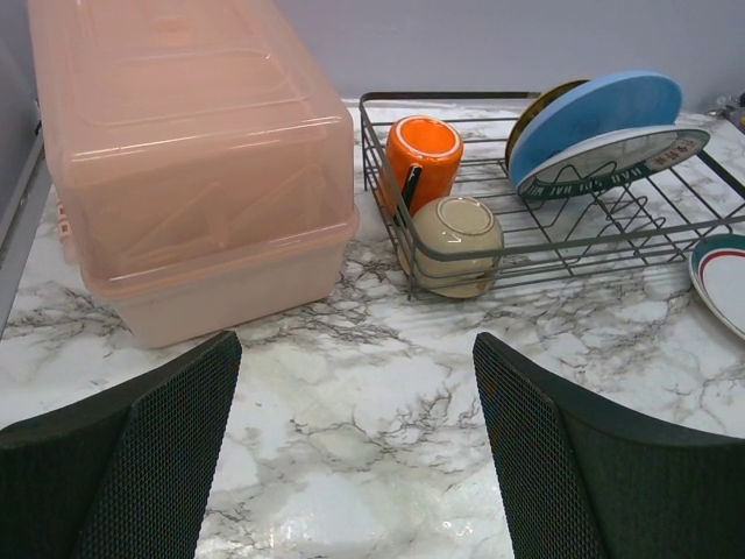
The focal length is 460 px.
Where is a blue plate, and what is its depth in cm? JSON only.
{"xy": [624, 99], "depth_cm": 48.5}
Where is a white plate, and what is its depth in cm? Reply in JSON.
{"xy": [617, 157], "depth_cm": 52.1}
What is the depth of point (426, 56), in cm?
68.8
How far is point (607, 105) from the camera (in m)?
0.477
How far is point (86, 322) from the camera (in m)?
0.421
